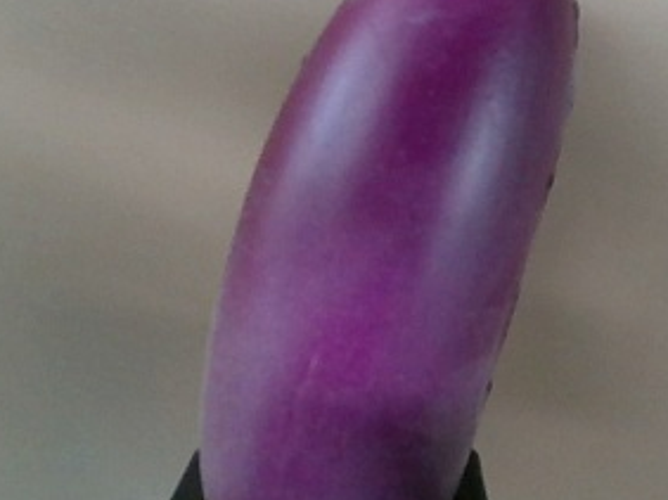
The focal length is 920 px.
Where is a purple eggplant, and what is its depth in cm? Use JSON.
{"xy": [401, 178], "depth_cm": 10.1}
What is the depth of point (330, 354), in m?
0.11
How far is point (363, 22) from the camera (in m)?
0.10
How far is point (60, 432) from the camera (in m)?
0.24
